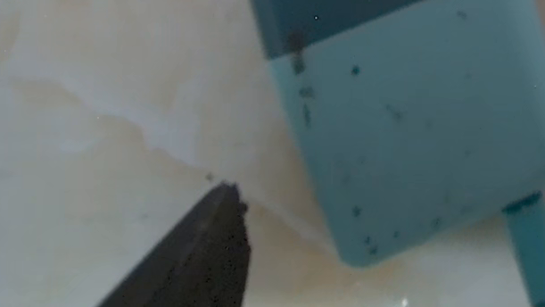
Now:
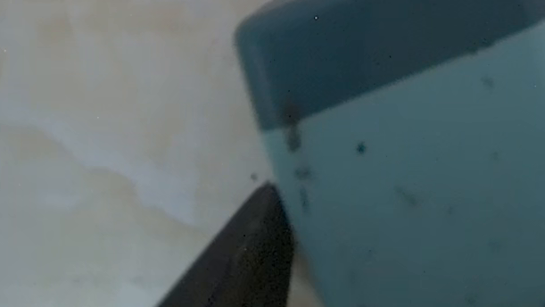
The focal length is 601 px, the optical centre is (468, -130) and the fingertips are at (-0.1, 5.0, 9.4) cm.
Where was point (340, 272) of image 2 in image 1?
[336, 177]
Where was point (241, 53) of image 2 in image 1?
out of view
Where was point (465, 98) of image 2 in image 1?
[444, 28]
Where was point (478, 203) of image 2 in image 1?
[453, 115]
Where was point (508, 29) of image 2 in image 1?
out of view
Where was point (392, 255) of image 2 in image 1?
[381, 161]
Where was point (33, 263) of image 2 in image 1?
[46, 204]
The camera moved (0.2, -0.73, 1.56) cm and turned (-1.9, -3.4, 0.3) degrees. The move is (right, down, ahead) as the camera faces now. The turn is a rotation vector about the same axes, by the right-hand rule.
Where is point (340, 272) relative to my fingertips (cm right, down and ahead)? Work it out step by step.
Match in image 1: (336, 177)
Lens distortion: small
With the camera's turn undone = (336, 177) rotated by (1.9, 3.4, -0.3) degrees = (376, 150)
Disparity in y = 150 - 272 = -122 px
Pixels from centre = 150 - (-130) = 280 px
Depth = (focal length * move down - pixels from centre * move ahead) / disparity = (601 * (-0.73) - 280 * 1.56) / (-122) = (-438.73 - 436.8) / (-122) = -875.53 / (-122) = 7.2 cm
Right of the camera: about -1.5 cm
Down from the camera: about 4.5 cm
From the fingertips = (right, down, depth) - fingertips = (-1.5, 4.5, 7.2) - (-0.1, 5.0, 9.4) = (-1.4, -0.5, -2.2) cm
Between the fingers? maybe
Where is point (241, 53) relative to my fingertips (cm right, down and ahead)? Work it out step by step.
Match in image 1: out of view, so can't triangulate
Depth by eye: about 7.6 cm
Right of the camera = (x - centre x) * depth / focal length = (241 - 468) * 7.6 / 601 = -2.9 cm
Down from the camera = (y - centre y) * depth / focal length = (53 - (-130)) * 7.6 / 601 = 2.3 cm
From the fingertips = (right, down, depth) - fingertips = (-2.9, 2.3, 7.6) - (-0.1, 5.0, 9.4) = (-2.8, -2.7, -1.8) cm
Between the fingers? no
